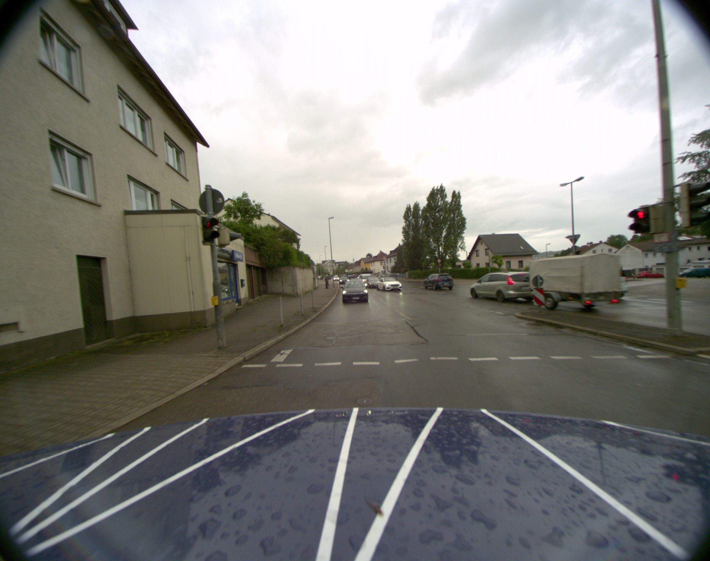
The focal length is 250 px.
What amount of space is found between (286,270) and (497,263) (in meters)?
43.0

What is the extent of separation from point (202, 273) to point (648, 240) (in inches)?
465

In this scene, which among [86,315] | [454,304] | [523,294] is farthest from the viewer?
[454,304]

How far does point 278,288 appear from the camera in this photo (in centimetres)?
2208

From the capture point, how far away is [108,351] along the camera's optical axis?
6534 mm

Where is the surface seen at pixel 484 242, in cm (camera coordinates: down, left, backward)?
(-847, -2661, -5167)

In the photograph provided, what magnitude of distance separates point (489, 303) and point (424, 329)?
285 inches

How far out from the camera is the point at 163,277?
801 cm

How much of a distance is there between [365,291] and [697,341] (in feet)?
45.8

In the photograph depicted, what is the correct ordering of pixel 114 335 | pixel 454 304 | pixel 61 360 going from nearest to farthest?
pixel 61 360, pixel 114 335, pixel 454 304

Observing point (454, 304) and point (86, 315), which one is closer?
point (86, 315)

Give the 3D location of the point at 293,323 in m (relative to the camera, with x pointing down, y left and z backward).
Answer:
(1.47, 2.30, -9.18)

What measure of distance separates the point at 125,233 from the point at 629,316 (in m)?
16.7

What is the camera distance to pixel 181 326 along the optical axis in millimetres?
8113

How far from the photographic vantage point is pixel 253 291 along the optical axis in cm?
1691

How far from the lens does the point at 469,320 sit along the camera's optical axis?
9078 mm

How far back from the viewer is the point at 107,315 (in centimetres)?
700

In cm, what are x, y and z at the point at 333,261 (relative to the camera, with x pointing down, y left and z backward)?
(-316, 332, -3668)

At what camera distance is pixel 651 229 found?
5.12m

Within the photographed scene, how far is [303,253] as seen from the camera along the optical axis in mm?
27642

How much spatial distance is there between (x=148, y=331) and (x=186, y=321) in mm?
1123

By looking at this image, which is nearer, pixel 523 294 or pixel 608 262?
pixel 608 262

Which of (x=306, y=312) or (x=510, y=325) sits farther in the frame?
(x=306, y=312)
